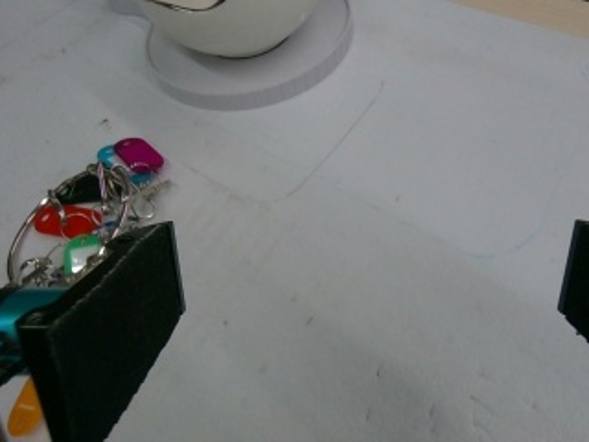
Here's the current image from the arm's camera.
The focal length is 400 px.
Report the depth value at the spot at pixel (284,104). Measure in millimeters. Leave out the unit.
289

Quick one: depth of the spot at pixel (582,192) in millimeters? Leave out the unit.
214

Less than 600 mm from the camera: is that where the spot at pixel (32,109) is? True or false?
True.

